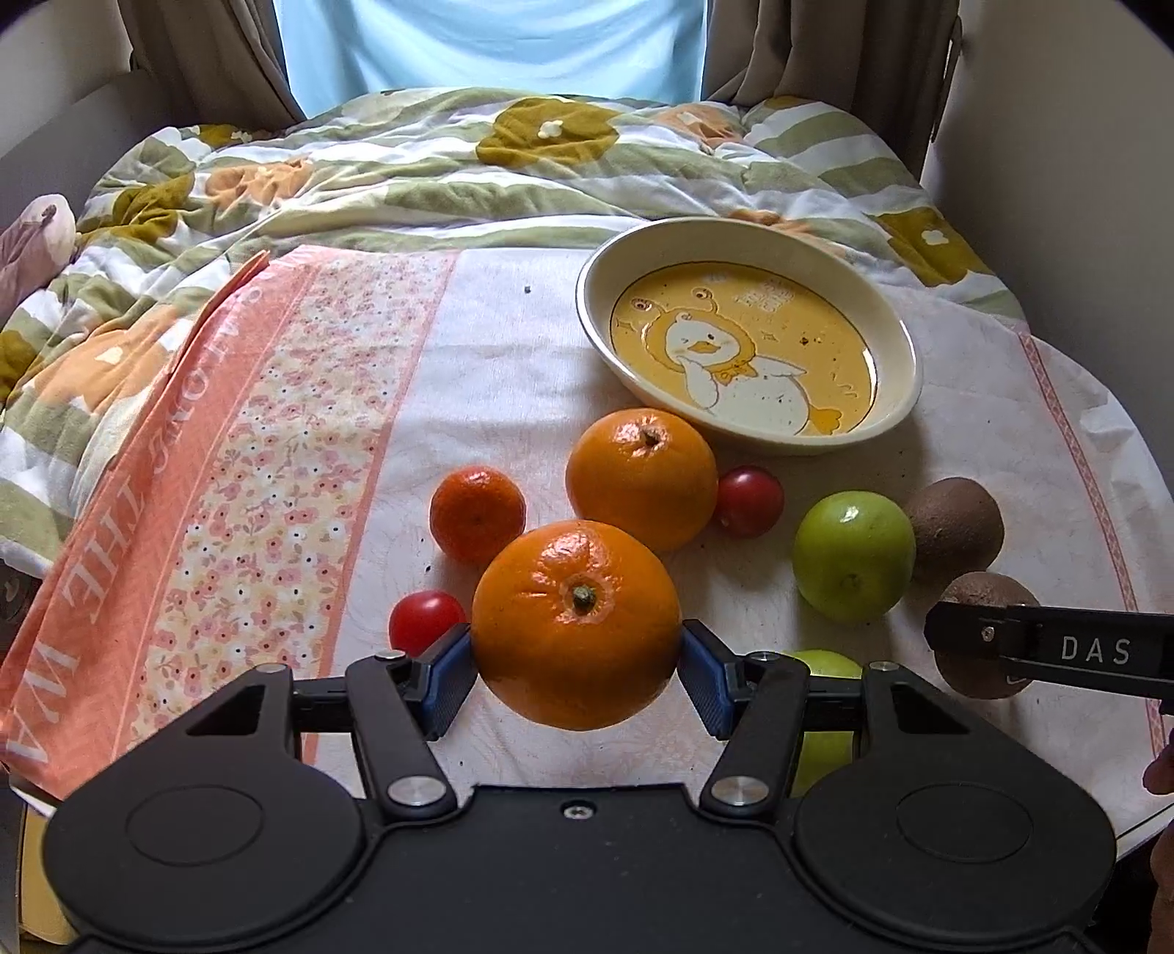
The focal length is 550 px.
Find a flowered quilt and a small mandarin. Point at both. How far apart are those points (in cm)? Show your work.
Flowered quilt: pixel (441, 169), depth ≈ 78.1 cm
Small mandarin: pixel (478, 514), depth ≈ 21.0 cm
Offset in the image plane ≈ 61.2 cm
Depth offset = 78.1 − 21.0 = 57.1 cm
Straight-line distance = √(offset in the image plane² + depth offset²) = √(61.2² + 57.1²) = 83.7 cm
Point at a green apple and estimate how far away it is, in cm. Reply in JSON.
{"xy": [855, 556], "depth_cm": 18.5}
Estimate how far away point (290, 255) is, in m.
0.39
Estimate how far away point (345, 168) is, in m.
0.79
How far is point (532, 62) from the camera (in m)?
1.08
